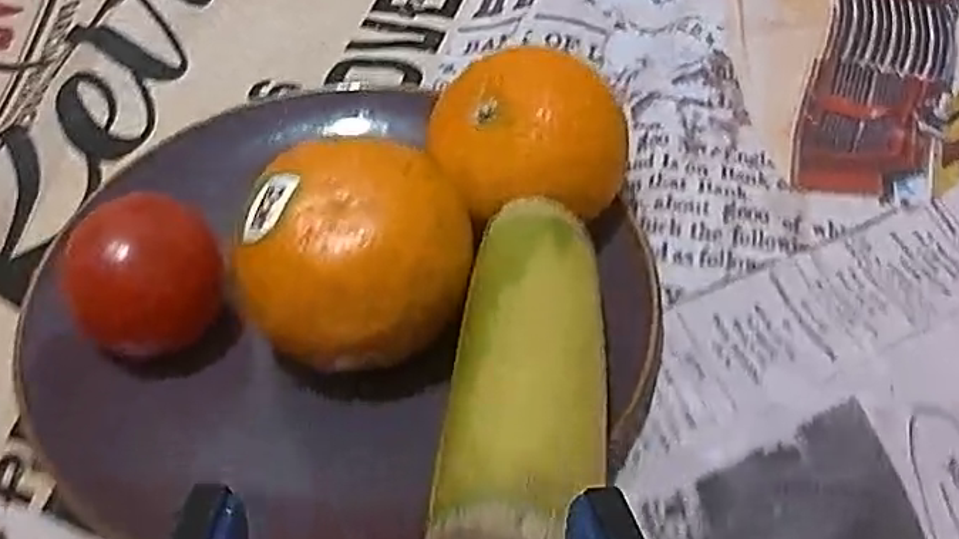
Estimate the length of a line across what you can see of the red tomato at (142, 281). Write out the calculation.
Actual span ≈ 4.9 cm
Edges: (124, 195), (158, 358)
Span in the image = sqrt((158 - 124)^2 + (358 - 195)^2) = 167 px
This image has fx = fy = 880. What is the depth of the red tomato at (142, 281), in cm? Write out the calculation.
Distance = focal length * actual span / span in the image = 880 * 4.9 / 167 = 25.8 cm
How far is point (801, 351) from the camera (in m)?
0.24
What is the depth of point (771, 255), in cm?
26.1
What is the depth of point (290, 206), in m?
0.23
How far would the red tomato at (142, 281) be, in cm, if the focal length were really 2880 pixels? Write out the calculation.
Distance = focal length * actual span / span in the image = 2880 * 4.9 / 167 = 84.5 cm
